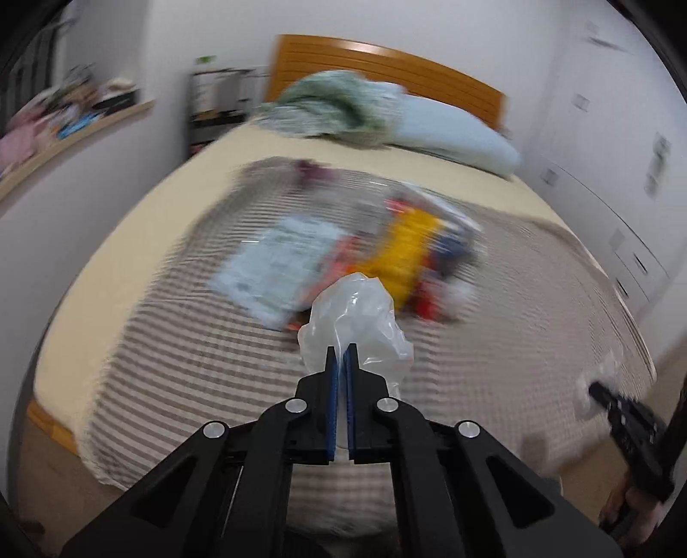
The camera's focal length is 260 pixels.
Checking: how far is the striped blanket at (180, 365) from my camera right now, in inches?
9.1
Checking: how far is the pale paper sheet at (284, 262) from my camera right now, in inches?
13.0
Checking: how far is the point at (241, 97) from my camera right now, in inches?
54.9
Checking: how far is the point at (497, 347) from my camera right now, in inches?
12.8
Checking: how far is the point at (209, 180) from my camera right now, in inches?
21.2
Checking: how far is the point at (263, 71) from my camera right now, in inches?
51.6
